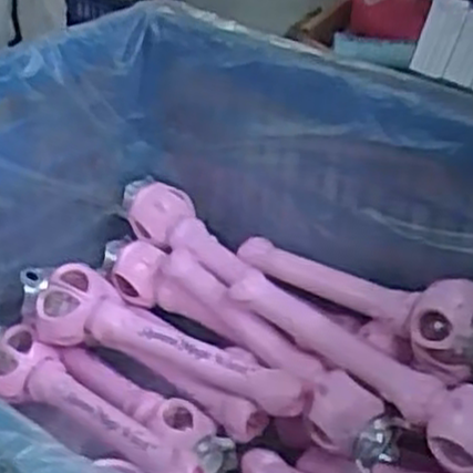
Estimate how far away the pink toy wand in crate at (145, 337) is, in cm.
97.0
